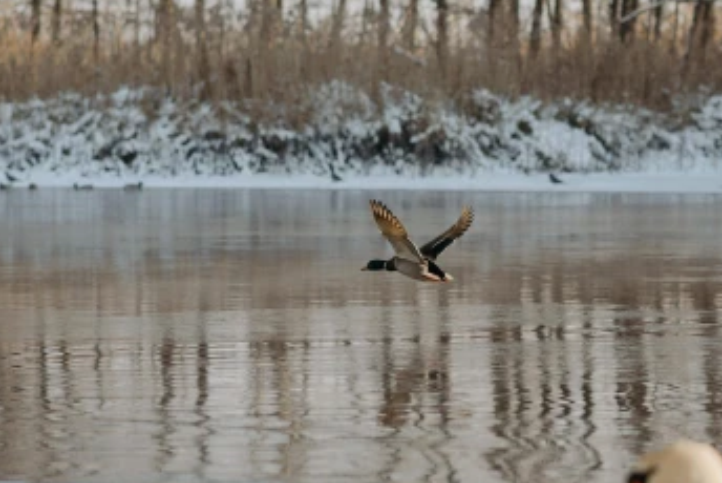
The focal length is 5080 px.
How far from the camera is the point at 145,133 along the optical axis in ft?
224

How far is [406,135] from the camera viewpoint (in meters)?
65.8

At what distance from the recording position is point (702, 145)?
220 feet

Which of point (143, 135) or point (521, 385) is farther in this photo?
point (143, 135)

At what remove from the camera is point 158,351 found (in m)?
23.7

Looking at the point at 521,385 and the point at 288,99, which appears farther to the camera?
the point at 288,99

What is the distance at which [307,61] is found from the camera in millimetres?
67976

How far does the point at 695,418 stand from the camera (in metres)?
18.4

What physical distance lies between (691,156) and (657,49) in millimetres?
3223

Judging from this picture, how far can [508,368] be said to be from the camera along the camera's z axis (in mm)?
22334

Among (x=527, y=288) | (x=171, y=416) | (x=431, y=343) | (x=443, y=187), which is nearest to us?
(x=171, y=416)

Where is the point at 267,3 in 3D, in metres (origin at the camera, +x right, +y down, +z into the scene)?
(-1.34, -3.42, 72.99)

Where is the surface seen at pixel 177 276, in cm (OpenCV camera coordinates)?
(-120, 23, 3314)

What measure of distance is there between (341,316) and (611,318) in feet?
5.70

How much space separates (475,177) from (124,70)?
731 cm

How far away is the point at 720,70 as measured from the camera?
229 ft

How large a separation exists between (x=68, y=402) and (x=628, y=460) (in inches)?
157

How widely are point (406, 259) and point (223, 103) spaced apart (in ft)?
142

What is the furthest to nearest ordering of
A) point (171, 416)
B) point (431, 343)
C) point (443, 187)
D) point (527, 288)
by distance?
point (443, 187), point (527, 288), point (431, 343), point (171, 416)

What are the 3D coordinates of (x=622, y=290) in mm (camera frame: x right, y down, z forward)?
(1563, 295, 30360)

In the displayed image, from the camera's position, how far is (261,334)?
82.5ft

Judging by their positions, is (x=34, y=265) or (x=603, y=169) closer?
(x=34, y=265)

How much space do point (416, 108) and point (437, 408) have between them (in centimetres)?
4690
